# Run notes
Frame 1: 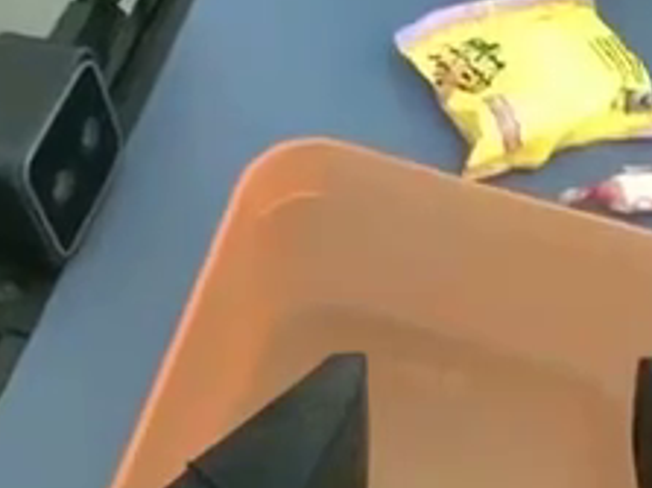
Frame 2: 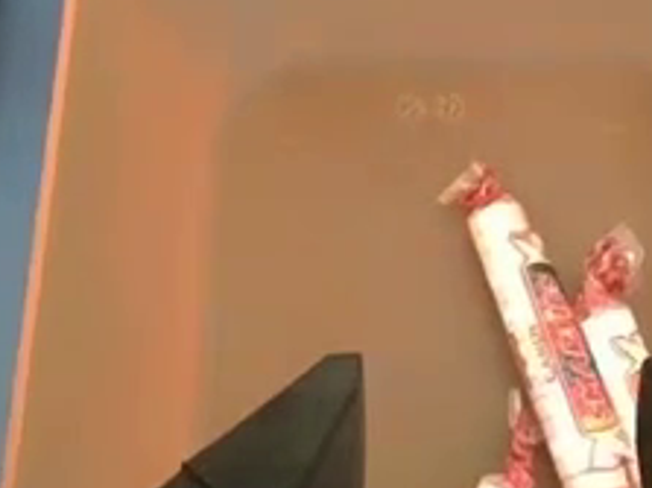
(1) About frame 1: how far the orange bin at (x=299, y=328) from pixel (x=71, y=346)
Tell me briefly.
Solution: ~6.1 cm
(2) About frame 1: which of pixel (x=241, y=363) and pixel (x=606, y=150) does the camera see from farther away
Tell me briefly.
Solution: Looks like pixel (x=606, y=150).
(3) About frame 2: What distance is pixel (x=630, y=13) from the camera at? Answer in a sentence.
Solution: It's 19.8 cm away.
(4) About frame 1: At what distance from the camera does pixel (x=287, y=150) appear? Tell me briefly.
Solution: 21.8 cm from the camera.
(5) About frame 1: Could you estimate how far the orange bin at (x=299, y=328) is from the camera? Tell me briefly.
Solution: 26.7 cm, roughly.
